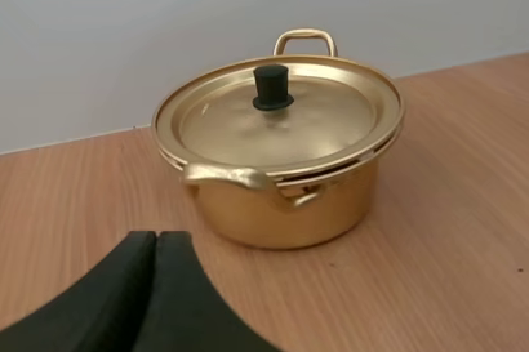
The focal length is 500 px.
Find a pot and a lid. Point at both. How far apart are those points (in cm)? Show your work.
Pot: pixel (276, 139), depth ≈ 30.6 cm
Lid: pixel (285, 115), depth ≈ 32.7 cm
Difference in the image plane ≈ 1.8 cm
Depth difference = 32.7 − 30.6 = 2.1 cm
Distance = √(difference in the image plane² + depth difference²) = √(1.8² + 2.1²) = 2.8 cm
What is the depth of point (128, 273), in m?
0.094
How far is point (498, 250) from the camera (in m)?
0.300
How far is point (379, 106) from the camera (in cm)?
32.8
